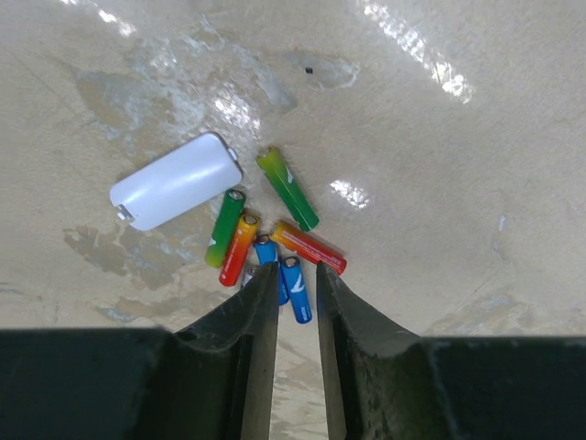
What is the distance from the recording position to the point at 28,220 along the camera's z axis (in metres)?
0.185

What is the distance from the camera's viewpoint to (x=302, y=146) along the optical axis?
0.161 meters

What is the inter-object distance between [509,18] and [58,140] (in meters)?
0.193

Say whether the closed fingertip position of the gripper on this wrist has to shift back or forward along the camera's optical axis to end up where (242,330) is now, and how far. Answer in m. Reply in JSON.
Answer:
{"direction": "back", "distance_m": 0.071}

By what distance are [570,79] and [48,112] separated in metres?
0.218

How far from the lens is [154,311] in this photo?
0.721ft

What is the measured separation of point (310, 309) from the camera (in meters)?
0.209

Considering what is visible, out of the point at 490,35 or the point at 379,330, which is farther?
the point at 490,35

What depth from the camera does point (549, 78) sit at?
14.3 centimetres

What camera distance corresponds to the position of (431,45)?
0.138 meters

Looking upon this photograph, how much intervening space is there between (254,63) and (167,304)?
148 mm

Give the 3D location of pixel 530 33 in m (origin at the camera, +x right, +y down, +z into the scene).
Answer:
(0.087, -0.073, 0.135)

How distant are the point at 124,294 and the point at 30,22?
14.1 cm

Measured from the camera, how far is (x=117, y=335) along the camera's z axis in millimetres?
34

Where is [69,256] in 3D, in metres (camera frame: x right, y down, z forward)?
(-0.128, 0.017, 0.197)

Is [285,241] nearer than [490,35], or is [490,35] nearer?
[490,35]

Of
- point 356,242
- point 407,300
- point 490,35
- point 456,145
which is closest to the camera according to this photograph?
point 490,35

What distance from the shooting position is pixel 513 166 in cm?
16.4

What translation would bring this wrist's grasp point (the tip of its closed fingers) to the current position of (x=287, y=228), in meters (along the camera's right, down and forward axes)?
(-0.005, -0.016, 0.029)

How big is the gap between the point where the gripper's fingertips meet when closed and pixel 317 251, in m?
0.035

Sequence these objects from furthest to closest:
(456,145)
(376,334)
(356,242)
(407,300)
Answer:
(407,300) > (356,242) > (456,145) > (376,334)

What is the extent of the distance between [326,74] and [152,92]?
72mm

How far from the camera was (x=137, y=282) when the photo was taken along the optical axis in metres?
0.207

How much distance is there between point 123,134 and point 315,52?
9.1cm

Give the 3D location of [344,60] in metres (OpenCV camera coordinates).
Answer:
(0.018, -0.065, 0.141)

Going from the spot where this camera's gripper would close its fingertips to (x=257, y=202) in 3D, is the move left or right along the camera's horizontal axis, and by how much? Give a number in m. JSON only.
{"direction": "left", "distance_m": 0.019}

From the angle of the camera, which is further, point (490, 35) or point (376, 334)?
point (490, 35)
